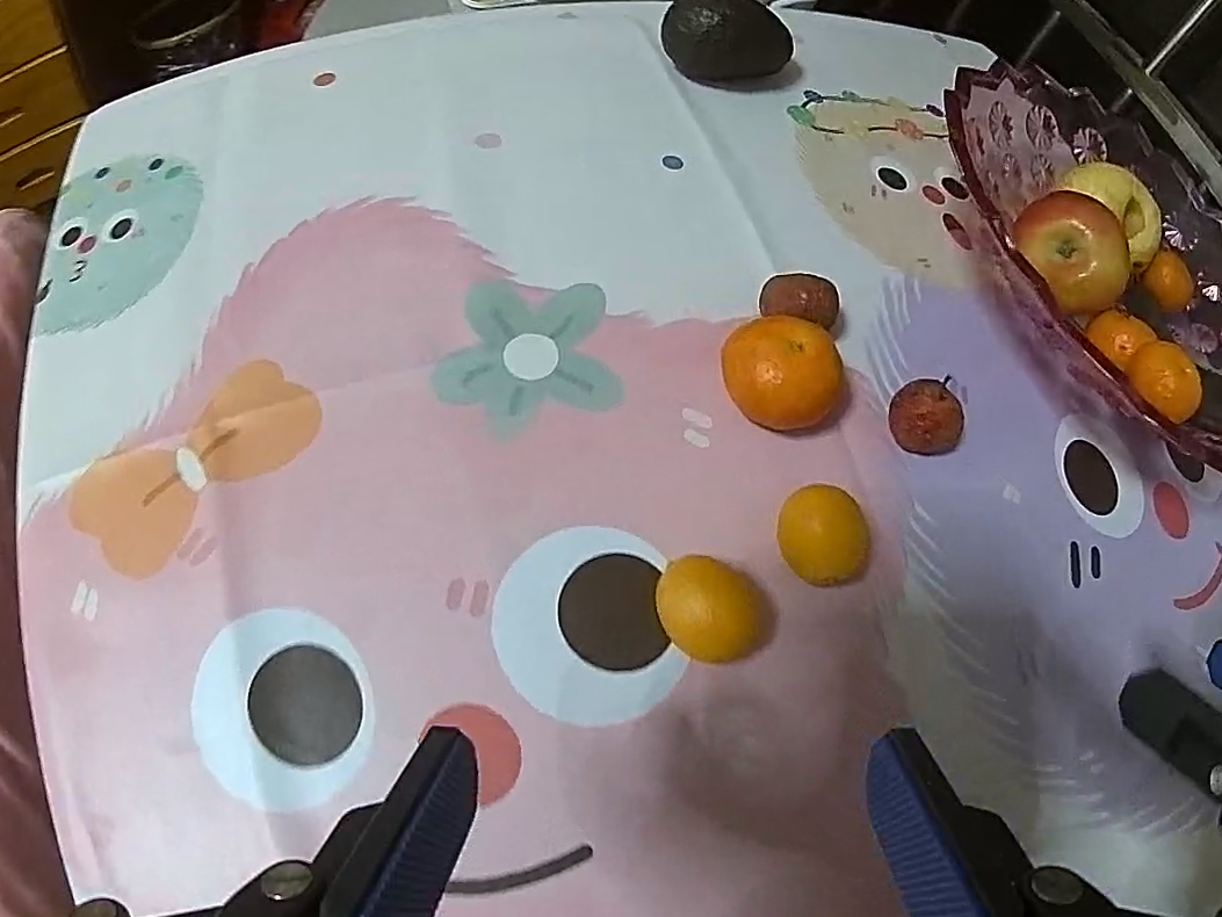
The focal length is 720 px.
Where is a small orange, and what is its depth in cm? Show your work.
Location: (709, 606)
Endpoints: (656, 608), (761, 608)
Size in pixels = 761 - 656 = 105 px
Physical size: about 3.4 cm
Depth = focal length * physical size / size in pixels = 720 * 3.4 / 105 = 23.3 cm
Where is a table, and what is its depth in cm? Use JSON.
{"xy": [390, 157], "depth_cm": 28.1}
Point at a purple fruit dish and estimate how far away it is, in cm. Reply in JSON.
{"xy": [1017, 157], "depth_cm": 33.7}
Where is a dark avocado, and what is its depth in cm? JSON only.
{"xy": [727, 37], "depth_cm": 30.2}
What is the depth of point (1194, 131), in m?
0.388
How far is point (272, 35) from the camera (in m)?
0.919
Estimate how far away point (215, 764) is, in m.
0.200
